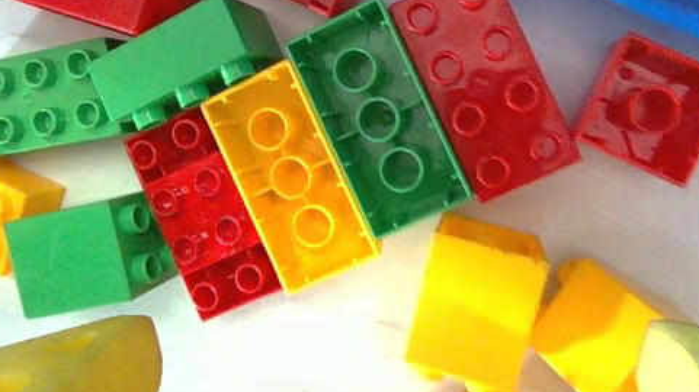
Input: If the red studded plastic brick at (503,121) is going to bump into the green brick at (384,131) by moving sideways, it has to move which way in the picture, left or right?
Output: left
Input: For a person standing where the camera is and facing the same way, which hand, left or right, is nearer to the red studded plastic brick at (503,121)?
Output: right
